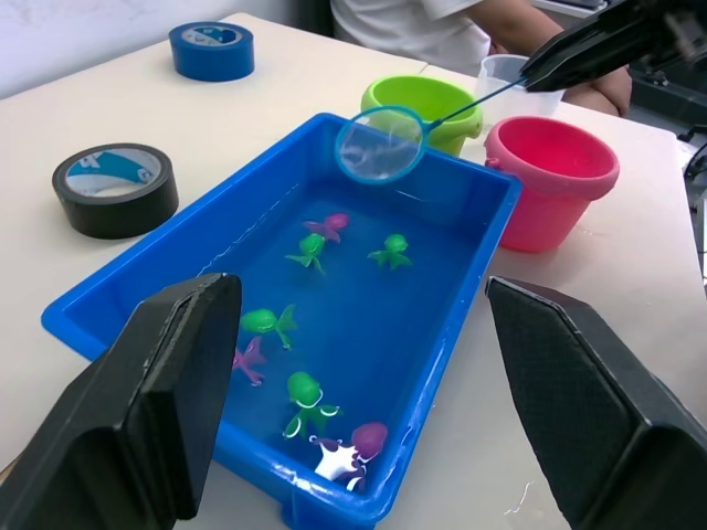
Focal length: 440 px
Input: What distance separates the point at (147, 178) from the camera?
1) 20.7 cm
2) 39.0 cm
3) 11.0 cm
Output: 2
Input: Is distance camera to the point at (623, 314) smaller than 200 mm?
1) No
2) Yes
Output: 1
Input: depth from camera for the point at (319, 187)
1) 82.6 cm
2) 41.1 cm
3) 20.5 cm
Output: 2
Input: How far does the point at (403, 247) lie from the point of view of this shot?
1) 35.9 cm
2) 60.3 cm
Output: 1
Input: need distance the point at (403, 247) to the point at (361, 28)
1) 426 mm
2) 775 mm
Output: 2
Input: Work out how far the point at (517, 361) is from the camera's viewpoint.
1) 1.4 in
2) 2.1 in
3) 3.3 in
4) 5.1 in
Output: 3
